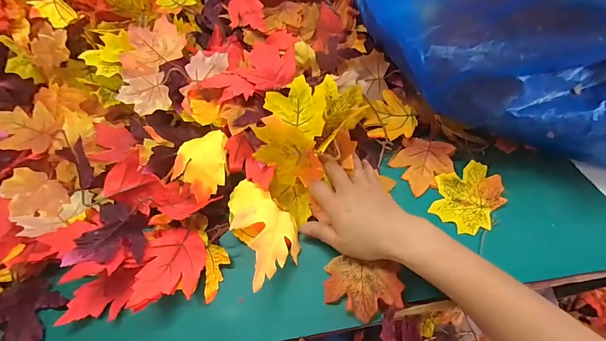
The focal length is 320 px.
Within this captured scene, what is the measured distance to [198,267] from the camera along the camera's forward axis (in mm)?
395

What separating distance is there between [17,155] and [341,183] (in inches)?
18.06

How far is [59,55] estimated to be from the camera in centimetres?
47.4

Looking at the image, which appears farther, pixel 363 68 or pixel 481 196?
pixel 363 68

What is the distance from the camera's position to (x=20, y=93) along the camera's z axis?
0.49 metres

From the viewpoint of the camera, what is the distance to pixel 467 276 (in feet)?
1.05

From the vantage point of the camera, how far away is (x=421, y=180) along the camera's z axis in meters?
0.44

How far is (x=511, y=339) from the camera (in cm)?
29.8

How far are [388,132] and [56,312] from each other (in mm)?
483

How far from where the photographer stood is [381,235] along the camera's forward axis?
1.137ft

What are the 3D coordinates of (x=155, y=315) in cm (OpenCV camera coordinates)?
(-17.5, 17.2, 38.5)

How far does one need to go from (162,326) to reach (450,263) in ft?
1.09

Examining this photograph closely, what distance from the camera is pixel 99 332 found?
15.08 inches

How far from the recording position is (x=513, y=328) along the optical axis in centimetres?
29.8

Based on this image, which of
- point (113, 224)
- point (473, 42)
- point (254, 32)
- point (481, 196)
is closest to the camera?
point (473, 42)

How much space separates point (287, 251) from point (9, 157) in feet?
1.34

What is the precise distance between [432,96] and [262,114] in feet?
0.71

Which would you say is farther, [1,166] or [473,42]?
[1,166]

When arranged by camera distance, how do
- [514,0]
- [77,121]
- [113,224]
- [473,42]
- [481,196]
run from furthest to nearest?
[77,121], [481,196], [113,224], [473,42], [514,0]

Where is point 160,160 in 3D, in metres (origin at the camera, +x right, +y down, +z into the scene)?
(-0.180, -0.013, 0.411)

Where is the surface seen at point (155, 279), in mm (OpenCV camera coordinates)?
(-172, 128, 380)

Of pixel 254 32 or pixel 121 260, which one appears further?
pixel 254 32

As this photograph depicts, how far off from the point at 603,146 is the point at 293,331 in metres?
0.44
